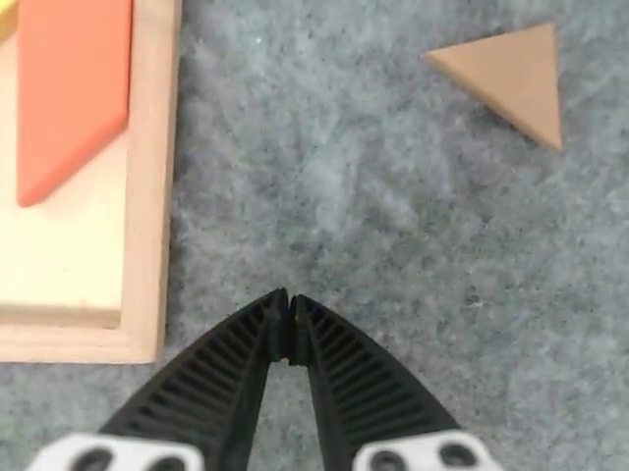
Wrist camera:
Does the spot at pixel <273, 431> or the spot at pixel <28, 183> sit farther from the camera?
The spot at pixel <273, 431>
Camera-to-spot at pixel <28, 180> range?
113 millimetres
What is the distance between the spot at pixel <28, 183> and the spot at pixel <273, 431>, measured point to point?
97 millimetres
The spot at pixel <333, 90> closer than 200 millimetres to the lens?
Yes
What is the Euclidean distance between the spot at pixel <28, 180> and the spot at pixel <142, 372>?
61 millimetres
Guess how far the spot at pixel <142, 372> is from the lens.
130 millimetres
